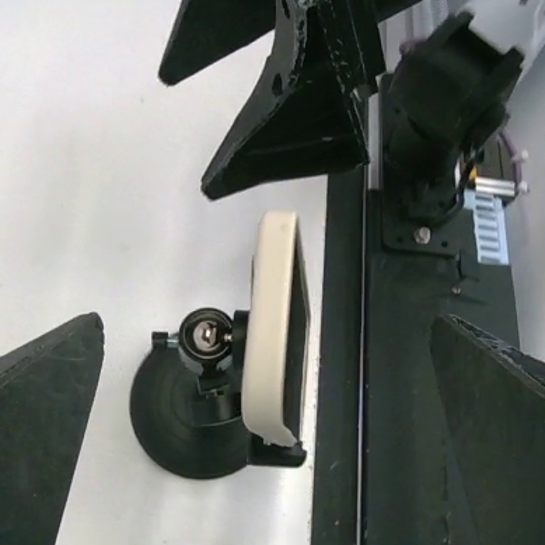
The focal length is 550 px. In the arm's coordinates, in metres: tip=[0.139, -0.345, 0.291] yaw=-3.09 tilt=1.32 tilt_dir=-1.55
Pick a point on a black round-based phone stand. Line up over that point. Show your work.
Black round-based phone stand: pixel (178, 415)
Spot straight below the gripper: (225, 446)
Offset right in the picture ≈ -0.035 m
Offset up in the picture ≈ 0.021 m
Picture right, in the arm's axes = (cos(yaw), sin(yaw)) = (cos(-3.09), sin(-3.09)) = (-0.999, -0.052)
Picture up, in the arm's axes = (-sin(yaw), cos(yaw)) = (0.052, -0.999)
Move = offset right × picture right + offset up × picture up = -0.035 × (-0.999, -0.052) + 0.021 × (0.052, -0.999) = (0.036, -0.019) m
New position = tip + move = (0.139, -0.345) + (0.036, -0.019) = (0.175, -0.364) m
Length of the move = √(0.036² + (-0.019)²) = 0.041 m
Already lined up (within 0.02 m)? 0.041 ≥ 0.02, so no
